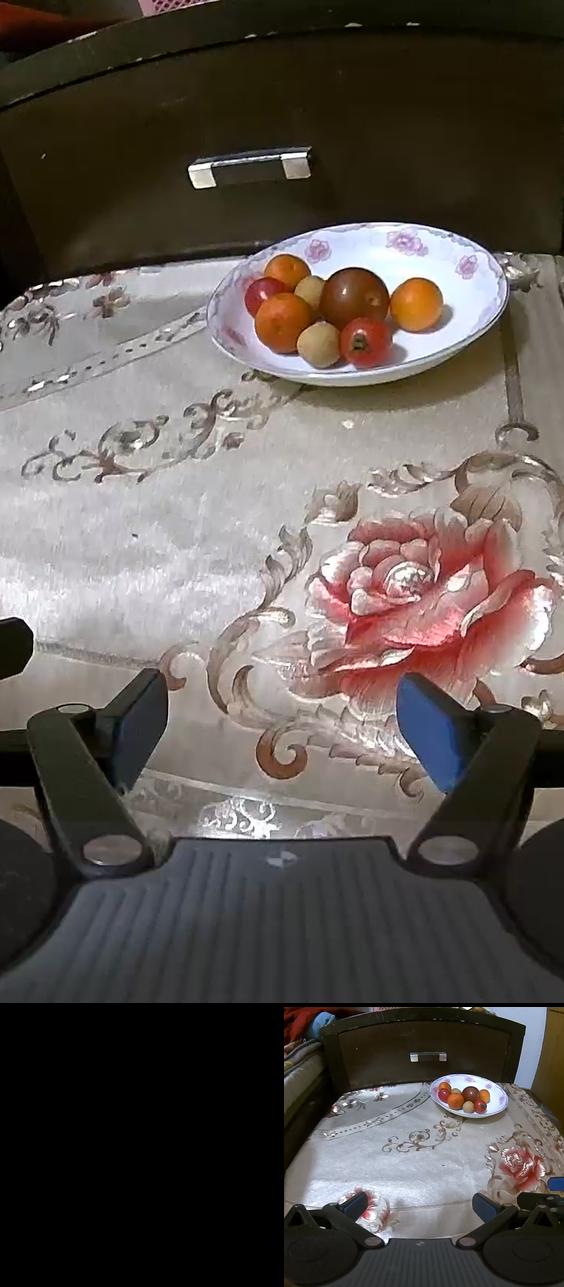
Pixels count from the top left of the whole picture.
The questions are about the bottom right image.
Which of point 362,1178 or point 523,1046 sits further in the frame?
point 523,1046

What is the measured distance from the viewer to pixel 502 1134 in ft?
0.96

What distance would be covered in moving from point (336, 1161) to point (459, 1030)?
0.41 m

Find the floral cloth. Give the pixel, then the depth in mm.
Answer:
[396,1157], 263 mm

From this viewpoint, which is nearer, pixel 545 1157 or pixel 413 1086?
pixel 545 1157

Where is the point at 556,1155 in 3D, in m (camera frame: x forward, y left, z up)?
(0.245, -0.274, -0.012)

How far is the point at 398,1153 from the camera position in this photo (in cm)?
27.0

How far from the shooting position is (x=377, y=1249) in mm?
55

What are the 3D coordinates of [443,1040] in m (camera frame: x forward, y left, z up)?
(0.337, -0.051, 0.271)

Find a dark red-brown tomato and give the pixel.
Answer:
[471, 1093]

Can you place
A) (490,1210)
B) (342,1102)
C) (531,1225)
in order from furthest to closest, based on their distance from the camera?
(342,1102) > (490,1210) > (531,1225)

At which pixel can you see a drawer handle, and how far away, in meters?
(428, 1056), 0.355 meters

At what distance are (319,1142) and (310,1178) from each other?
0.281 feet

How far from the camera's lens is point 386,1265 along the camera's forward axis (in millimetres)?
44

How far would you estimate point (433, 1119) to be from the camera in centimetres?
32.8

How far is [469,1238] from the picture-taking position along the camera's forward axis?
0.201 ft

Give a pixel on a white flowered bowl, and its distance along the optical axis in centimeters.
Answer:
(497, 1092), 35.5 centimeters

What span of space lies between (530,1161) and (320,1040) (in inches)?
23.37

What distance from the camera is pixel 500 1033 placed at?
312mm

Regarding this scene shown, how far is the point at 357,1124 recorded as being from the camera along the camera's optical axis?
12.69 inches

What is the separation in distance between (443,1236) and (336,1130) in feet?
0.96
